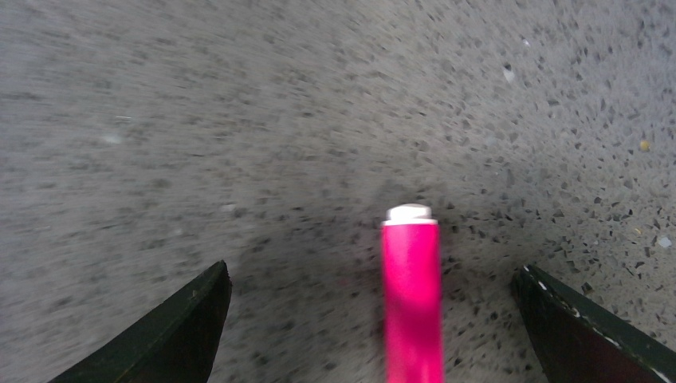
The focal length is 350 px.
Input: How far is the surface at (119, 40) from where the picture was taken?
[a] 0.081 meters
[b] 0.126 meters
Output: b
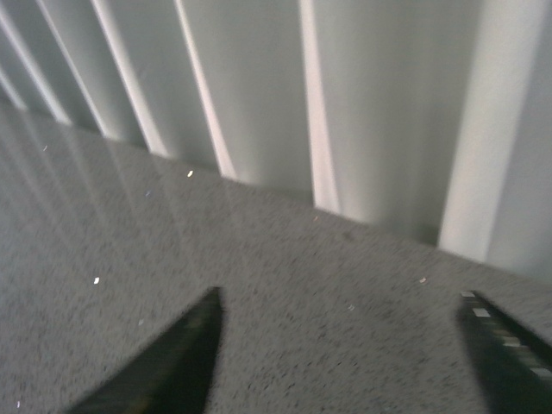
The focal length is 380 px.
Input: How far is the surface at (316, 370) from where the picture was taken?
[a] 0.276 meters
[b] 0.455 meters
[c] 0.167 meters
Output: a
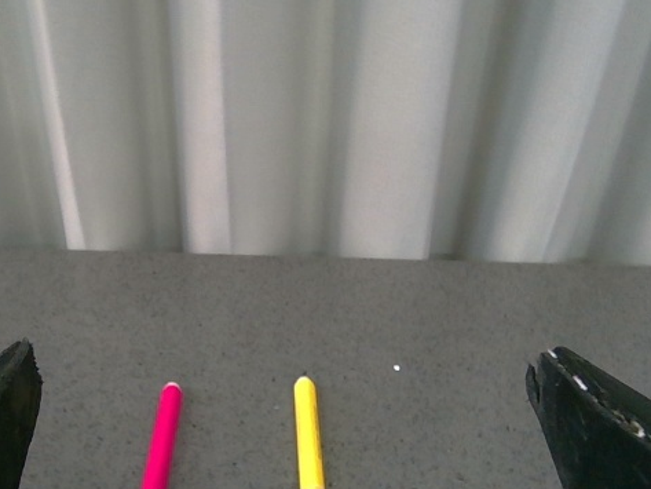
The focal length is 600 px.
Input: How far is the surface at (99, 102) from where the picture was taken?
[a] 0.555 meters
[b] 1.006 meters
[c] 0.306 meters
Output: a
